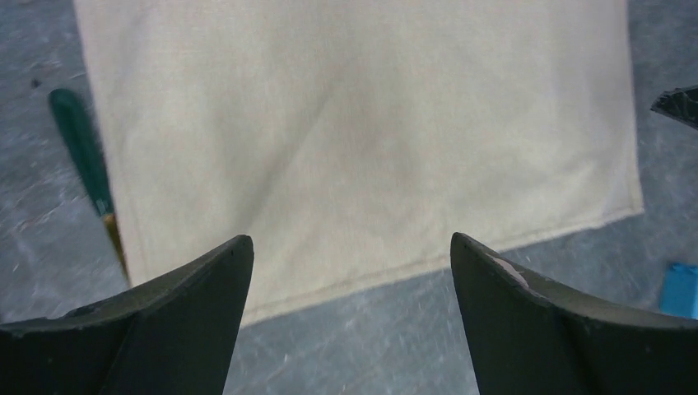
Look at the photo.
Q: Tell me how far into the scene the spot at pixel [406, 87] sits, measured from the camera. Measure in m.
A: About 0.300 metres from the camera.
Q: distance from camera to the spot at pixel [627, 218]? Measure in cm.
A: The camera is 38.7 centimetres from the spot at pixel [627, 218].
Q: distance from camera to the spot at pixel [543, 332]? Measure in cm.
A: That's 7.6 centimetres.
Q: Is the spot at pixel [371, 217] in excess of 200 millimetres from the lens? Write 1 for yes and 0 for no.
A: 1
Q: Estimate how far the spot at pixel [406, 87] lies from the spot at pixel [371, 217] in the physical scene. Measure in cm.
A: It comes to 11.3 centimetres.
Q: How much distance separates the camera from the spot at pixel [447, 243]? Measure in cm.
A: 31.7 centimetres, roughly.
